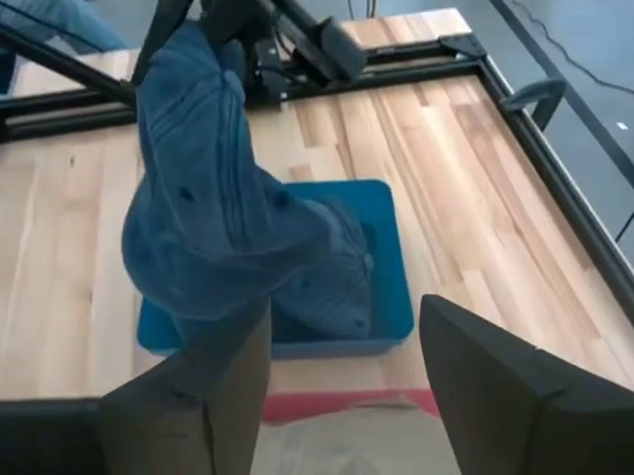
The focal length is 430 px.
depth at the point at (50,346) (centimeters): 44.6
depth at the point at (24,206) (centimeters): 54.9
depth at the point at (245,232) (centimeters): 24.8
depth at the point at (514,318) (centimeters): 46.5
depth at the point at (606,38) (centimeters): 220.6
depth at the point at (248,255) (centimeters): 26.6
